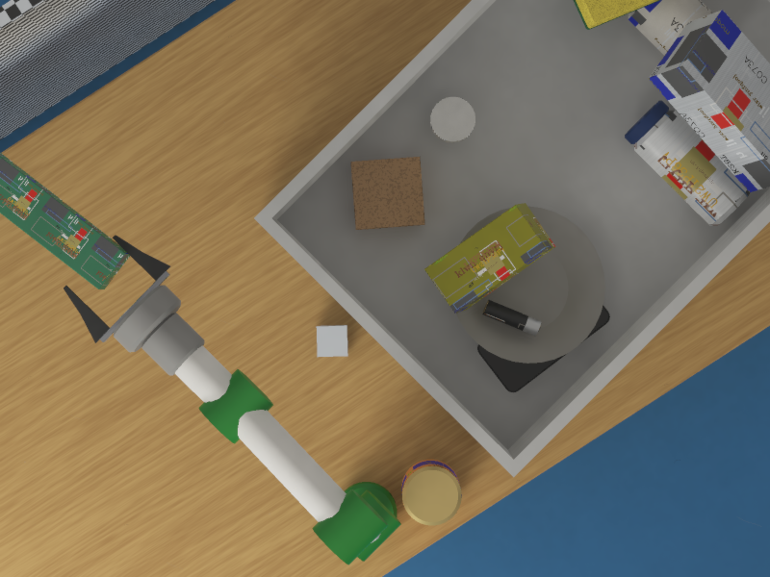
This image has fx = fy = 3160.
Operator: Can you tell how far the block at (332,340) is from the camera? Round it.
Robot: About 3.6 m
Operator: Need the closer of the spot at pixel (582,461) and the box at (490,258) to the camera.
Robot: The box at (490,258)
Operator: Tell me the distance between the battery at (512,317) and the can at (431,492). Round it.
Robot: About 0.2 m
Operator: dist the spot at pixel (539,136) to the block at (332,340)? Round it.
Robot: About 0.3 m
